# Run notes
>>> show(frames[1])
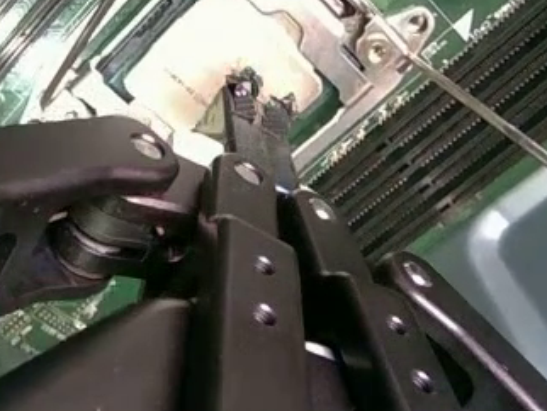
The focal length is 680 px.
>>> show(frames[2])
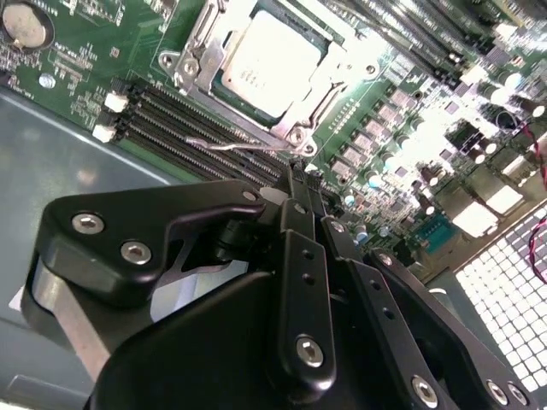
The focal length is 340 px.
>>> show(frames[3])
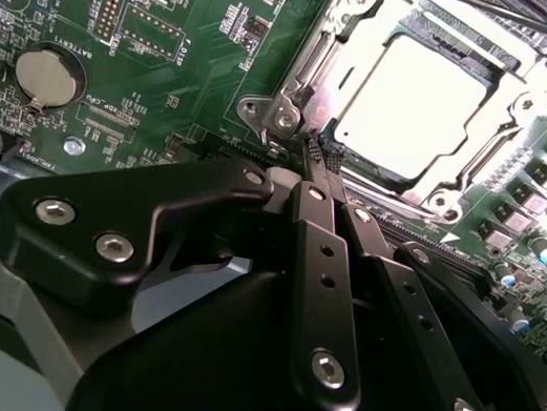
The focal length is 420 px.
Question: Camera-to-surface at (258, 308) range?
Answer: 3.3 inches

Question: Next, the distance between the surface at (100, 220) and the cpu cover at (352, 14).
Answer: 3.8 inches

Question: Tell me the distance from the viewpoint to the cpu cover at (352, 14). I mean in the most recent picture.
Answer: 4.9 inches

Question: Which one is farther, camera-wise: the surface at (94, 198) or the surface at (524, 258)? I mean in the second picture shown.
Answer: The surface at (524, 258)

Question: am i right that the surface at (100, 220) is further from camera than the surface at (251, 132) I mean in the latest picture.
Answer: No

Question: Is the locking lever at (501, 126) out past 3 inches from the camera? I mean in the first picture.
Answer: Yes

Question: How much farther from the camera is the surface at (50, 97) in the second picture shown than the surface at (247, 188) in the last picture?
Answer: 3.3 inches

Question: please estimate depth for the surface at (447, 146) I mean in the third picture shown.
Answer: 5.8 inches

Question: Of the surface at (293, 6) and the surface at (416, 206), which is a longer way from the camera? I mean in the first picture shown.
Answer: The surface at (416, 206)

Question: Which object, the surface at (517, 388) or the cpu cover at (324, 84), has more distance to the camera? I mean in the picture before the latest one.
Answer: The cpu cover at (324, 84)

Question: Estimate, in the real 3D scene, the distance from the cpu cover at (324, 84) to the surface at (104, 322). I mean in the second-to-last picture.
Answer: 6.1 inches

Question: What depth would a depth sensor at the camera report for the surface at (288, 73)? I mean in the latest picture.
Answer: 5.4 inches

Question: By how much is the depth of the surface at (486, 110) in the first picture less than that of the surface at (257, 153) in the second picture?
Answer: 2.2 inches

